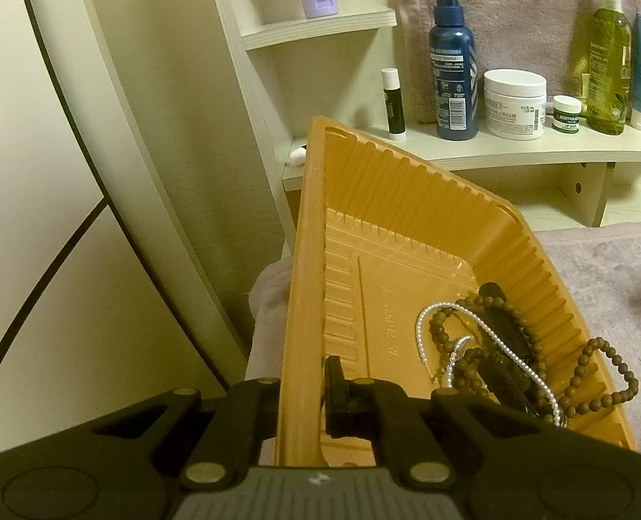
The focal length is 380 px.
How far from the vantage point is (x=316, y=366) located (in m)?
0.110

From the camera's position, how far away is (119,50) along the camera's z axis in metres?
0.323

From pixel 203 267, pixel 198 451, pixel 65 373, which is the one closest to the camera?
pixel 198 451

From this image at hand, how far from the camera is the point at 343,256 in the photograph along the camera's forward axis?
254mm

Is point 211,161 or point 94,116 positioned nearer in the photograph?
point 94,116

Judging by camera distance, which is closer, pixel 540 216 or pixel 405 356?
pixel 405 356

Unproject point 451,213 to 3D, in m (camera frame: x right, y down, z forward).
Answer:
(0.108, -0.039, 0.302)

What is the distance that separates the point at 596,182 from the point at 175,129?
46.3 centimetres

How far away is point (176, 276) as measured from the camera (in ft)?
1.543

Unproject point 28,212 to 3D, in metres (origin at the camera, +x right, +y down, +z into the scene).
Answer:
(-0.259, -0.045, 0.265)

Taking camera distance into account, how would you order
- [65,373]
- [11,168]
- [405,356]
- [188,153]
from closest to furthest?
[405,356]
[11,168]
[65,373]
[188,153]

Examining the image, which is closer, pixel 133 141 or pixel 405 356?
pixel 405 356

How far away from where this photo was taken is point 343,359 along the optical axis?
192 millimetres

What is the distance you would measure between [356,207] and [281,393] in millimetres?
207

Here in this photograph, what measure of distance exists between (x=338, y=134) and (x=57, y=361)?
312mm

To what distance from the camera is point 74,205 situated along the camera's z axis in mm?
327

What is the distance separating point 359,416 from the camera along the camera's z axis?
0.302 feet

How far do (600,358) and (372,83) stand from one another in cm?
31.5

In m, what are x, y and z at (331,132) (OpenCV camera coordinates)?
(0.007, -0.089, 0.257)

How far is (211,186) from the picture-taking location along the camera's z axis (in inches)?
17.40

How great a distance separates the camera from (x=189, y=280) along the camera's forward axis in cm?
47.8

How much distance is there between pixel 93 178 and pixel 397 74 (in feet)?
1.078

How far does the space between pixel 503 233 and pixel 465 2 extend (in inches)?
8.63
